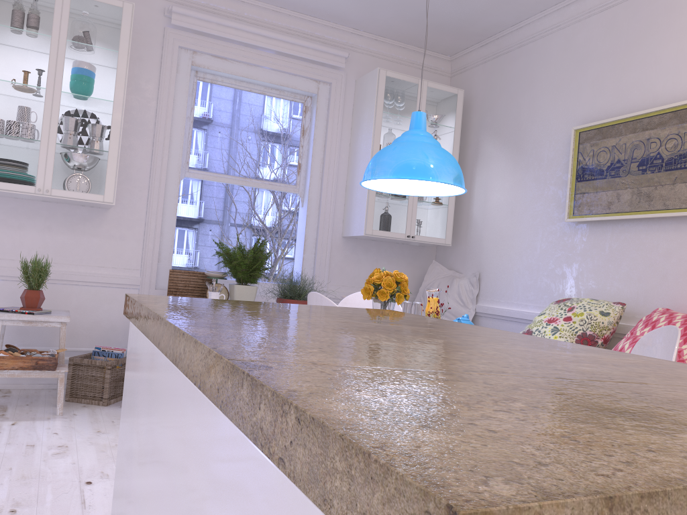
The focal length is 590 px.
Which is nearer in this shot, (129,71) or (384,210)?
(129,71)

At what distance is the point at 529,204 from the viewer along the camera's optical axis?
14.2 ft

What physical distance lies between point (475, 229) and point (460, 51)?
1.58 meters

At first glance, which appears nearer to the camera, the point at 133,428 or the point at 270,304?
the point at 133,428

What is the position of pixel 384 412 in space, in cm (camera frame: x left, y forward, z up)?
(-2, 36, -9)

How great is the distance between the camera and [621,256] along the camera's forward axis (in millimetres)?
3572

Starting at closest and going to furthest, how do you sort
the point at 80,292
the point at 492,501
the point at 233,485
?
the point at 492,501 → the point at 233,485 → the point at 80,292

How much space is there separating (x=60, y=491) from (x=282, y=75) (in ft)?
11.3

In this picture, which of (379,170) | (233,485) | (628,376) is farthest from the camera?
(379,170)

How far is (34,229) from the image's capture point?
12.9 feet

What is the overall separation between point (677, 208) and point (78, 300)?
3.75 m

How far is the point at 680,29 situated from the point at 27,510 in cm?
393

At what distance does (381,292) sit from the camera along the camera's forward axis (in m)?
2.84

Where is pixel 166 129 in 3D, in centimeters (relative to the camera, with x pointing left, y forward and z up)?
(128, 430, 92)

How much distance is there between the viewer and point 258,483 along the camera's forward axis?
0.40 meters

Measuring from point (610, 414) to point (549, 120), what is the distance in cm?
415

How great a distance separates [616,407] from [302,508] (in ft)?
0.83

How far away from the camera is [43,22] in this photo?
11.8ft

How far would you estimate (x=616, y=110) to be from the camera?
146 inches

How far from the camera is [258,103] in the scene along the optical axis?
475 cm

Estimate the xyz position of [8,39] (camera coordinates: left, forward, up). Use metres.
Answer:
(1.98, 3.52, 1.29)

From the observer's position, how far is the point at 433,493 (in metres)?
0.23

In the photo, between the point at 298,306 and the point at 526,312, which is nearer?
the point at 298,306
